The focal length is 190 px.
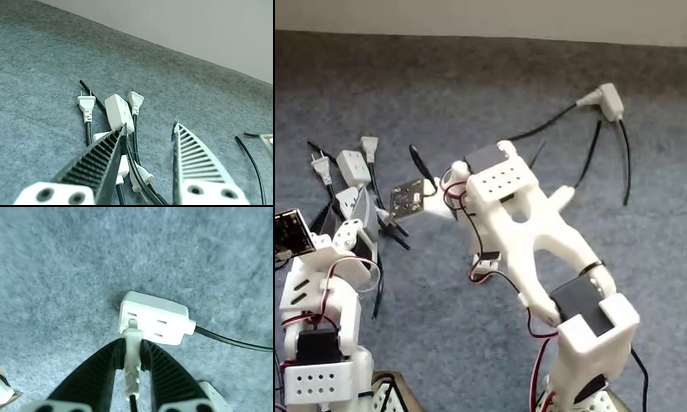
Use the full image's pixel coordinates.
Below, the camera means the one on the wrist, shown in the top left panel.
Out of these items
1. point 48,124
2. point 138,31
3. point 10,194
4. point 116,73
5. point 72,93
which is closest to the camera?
point 10,194

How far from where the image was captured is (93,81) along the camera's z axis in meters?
0.287

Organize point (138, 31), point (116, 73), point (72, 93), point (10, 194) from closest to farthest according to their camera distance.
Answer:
point (10, 194) < point (72, 93) < point (116, 73) < point (138, 31)

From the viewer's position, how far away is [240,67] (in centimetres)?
43.9

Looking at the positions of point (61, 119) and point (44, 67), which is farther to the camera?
point (44, 67)

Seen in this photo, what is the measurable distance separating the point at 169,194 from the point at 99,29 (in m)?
0.342

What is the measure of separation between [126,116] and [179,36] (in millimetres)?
268

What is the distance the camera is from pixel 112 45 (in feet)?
1.234

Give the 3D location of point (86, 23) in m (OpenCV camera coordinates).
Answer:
(-0.105, -0.169, 0.409)

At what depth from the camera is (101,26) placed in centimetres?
41.7

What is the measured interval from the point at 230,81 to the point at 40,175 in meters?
0.381

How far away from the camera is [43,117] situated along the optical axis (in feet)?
0.723

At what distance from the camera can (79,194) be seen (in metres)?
0.073

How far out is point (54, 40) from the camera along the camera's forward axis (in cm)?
33.5

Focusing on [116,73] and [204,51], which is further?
[204,51]

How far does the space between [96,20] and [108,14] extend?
0.032 metres

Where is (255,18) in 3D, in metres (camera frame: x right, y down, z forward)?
(0.226, -0.160, 0.365)

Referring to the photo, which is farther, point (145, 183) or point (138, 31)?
point (138, 31)

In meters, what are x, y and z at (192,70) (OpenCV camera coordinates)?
(0.116, -0.068, 0.396)

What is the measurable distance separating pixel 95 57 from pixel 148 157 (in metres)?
0.198

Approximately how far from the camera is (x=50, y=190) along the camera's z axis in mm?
75

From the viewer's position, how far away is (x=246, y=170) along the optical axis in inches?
9.67

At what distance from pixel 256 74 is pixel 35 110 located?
453 millimetres
